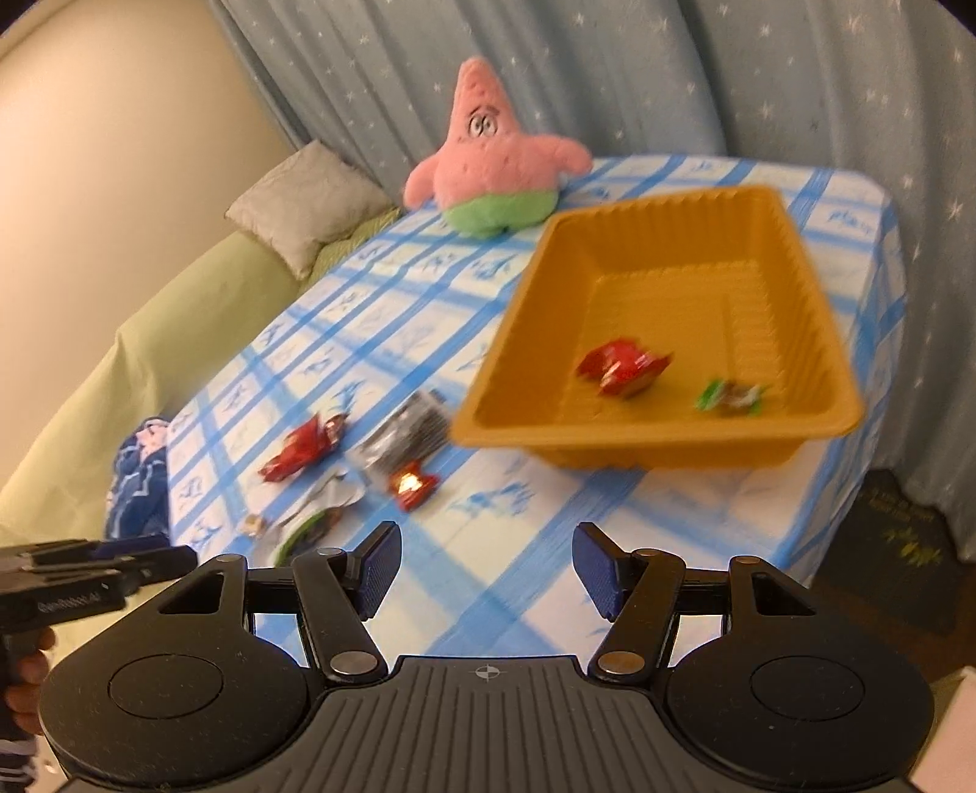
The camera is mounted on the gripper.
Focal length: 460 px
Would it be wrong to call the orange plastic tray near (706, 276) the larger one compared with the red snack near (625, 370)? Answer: no
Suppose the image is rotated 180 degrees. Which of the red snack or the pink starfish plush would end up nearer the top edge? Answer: the red snack
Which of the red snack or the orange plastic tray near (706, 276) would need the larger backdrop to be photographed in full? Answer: the orange plastic tray
